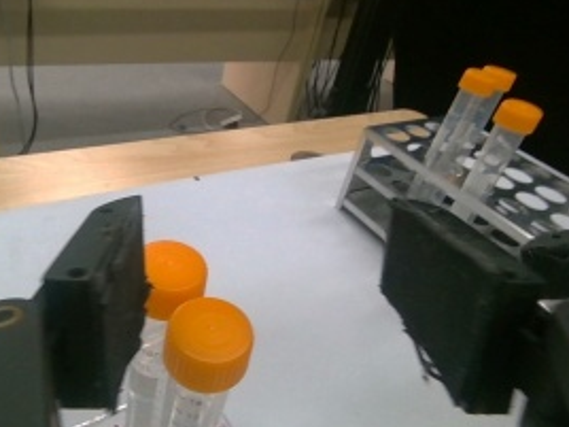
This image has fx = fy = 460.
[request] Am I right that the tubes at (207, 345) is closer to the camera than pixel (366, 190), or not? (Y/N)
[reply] Y
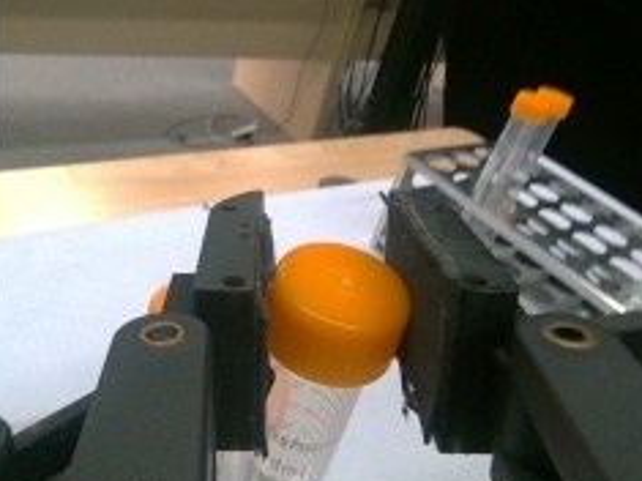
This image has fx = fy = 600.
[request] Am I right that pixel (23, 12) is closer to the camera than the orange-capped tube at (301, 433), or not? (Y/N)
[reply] N
